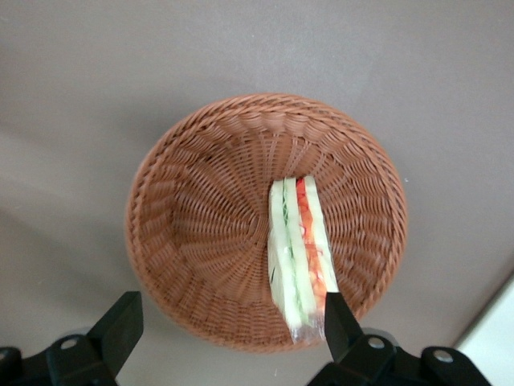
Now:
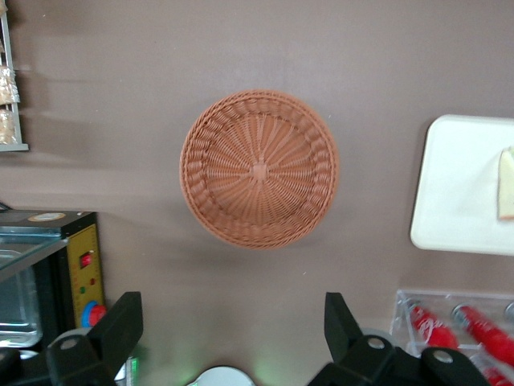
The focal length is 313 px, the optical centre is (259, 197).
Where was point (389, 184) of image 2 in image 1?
[441, 301]
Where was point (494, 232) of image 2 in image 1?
out of view
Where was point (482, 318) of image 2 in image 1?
out of view
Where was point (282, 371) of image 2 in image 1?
out of view
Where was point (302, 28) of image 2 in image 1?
[429, 17]
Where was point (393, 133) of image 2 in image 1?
[482, 237]
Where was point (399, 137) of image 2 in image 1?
[488, 244]
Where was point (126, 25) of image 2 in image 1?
out of view
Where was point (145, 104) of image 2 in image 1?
[105, 44]
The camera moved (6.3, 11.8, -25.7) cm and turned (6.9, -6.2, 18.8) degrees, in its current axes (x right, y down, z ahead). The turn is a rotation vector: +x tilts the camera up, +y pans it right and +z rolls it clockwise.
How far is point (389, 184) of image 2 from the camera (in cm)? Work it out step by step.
In image 1: (441, 301)
Lens distortion: small
Corrected for the turn = (441, 301) rotated by (-6.9, 6.2, -18.8) degrees = (532, 275)
Disparity in x = 532 - 389 = 143 px
Pixels from centre = 532 - 259 = 273 px
Depth = (focal length * move right - pixels from centre * move ahead) / disparity = (313 * 6.3 - 273 * (-25.7)) / 143 = (1971.9 - (-7016.1)) / 143 = 8988 / 143 = 62.9 cm
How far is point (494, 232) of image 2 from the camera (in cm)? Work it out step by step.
In image 1: out of view, so can't triangulate
Depth: about 63.2 cm
